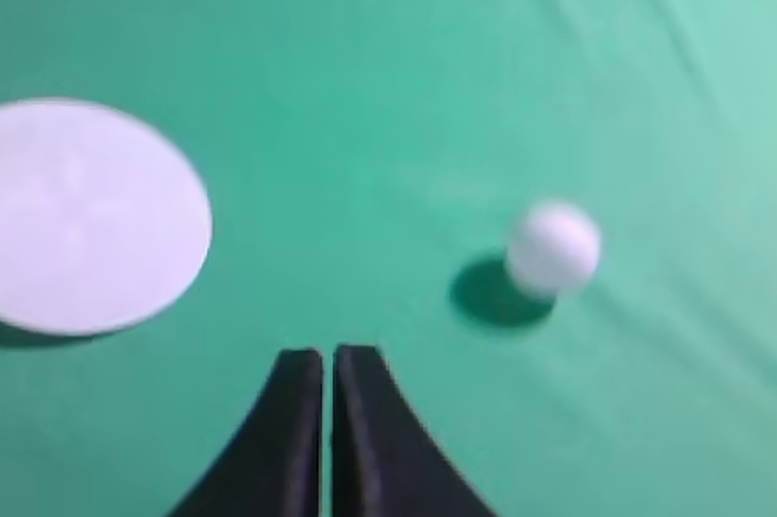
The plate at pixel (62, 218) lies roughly 262mm from the fingertips.
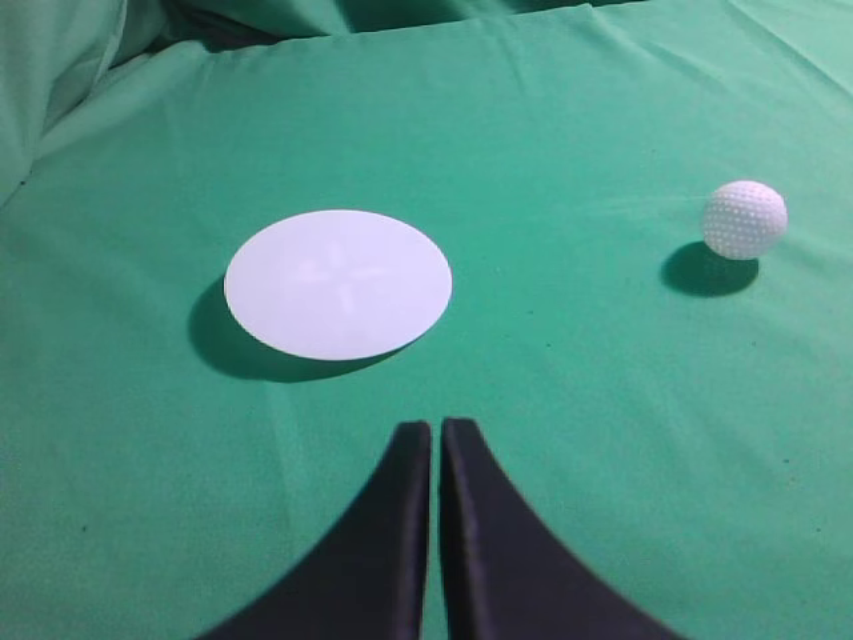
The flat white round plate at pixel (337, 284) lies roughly 231mm from the fingertips.
